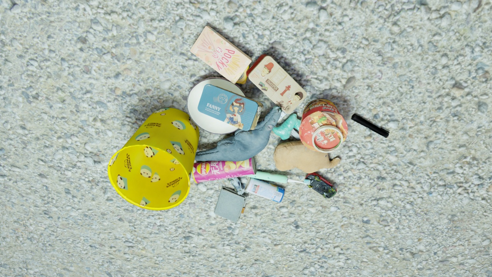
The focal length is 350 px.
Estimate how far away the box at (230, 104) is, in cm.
99.0
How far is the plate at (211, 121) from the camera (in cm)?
108.3
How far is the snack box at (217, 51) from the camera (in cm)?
98.5
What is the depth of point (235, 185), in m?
1.23
